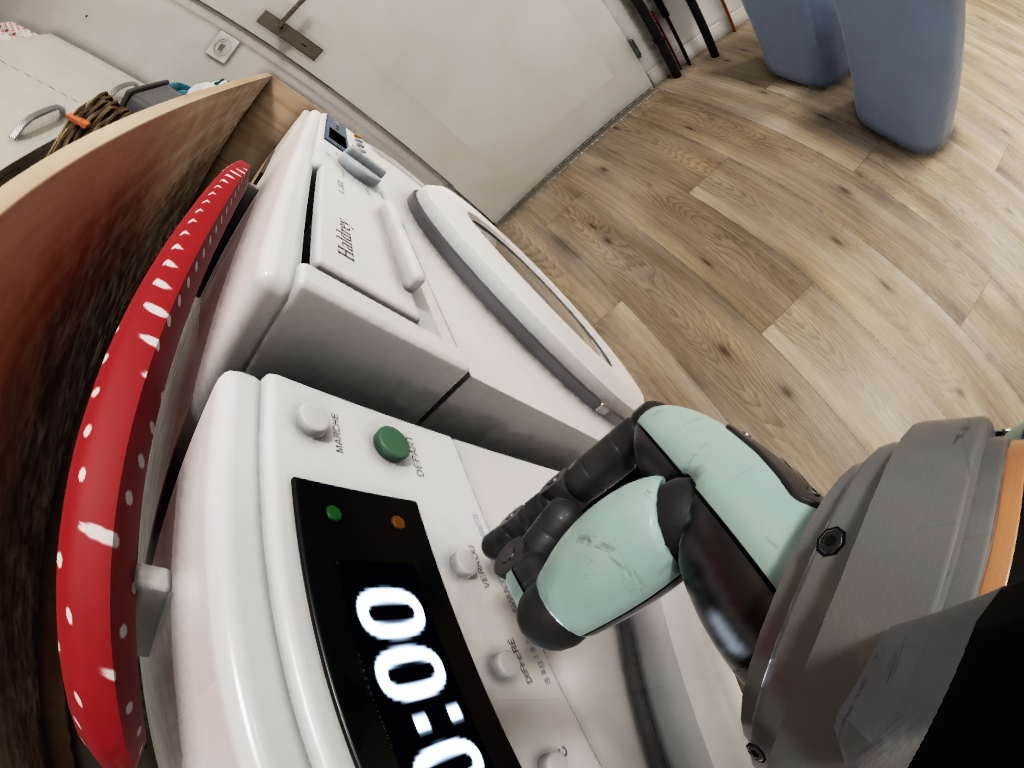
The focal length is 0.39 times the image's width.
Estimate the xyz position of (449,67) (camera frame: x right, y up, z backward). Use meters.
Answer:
(-0.198, 1.001, -0.984)

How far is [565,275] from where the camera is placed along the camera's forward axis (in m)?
1.200

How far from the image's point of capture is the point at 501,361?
30.7 centimetres

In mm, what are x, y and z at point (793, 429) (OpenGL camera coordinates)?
(578, -93, -681)

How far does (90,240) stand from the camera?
222 millimetres

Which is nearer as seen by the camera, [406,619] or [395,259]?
[406,619]

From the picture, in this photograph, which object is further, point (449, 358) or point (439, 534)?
point (449, 358)

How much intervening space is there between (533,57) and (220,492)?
1483 mm

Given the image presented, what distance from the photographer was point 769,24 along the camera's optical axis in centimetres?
70.7

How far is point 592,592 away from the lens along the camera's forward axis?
0.072 m

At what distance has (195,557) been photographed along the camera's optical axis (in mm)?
91

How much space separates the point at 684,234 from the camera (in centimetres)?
98.4

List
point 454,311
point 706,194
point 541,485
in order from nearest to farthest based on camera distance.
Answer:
point 541,485, point 454,311, point 706,194

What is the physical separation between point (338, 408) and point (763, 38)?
1609 millimetres

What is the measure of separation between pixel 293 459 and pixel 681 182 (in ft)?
4.145

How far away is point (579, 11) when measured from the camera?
3.086 feet

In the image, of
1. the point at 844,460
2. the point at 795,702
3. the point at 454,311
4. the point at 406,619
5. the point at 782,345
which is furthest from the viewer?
the point at 782,345

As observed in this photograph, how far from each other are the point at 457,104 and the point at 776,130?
1027mm

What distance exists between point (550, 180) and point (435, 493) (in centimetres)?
149.7

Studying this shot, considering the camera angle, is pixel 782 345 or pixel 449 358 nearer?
pixel 449 358

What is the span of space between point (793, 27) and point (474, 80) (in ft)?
3.456

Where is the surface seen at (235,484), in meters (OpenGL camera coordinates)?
(-0.087, -0.032, -0.103)

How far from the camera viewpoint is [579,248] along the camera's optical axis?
1202 millimetres
